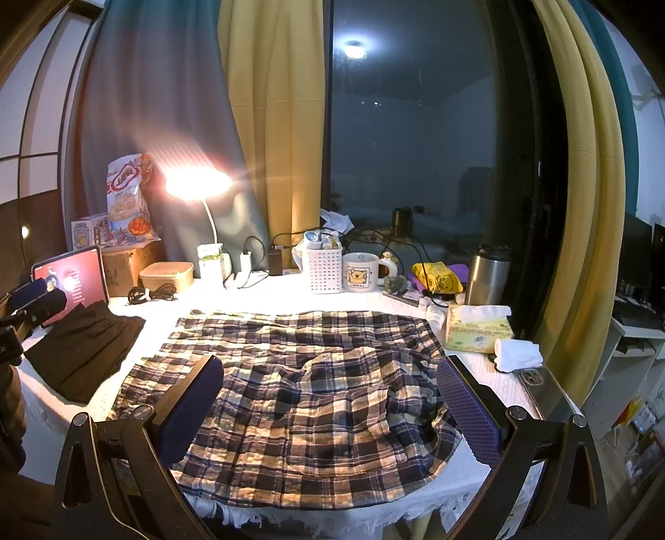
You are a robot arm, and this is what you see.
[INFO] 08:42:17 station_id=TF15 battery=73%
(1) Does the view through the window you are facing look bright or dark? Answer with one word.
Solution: Dark
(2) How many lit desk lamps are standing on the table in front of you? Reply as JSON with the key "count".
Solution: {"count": 1}
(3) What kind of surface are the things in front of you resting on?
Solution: They are resting on a table covered with a white cloth.
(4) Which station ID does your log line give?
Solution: The log line gives the station ID as TF15.
(5) does the camera sit more than 200 mm from the tissue box at pixel (478, 328)
True or false?
Solution: true
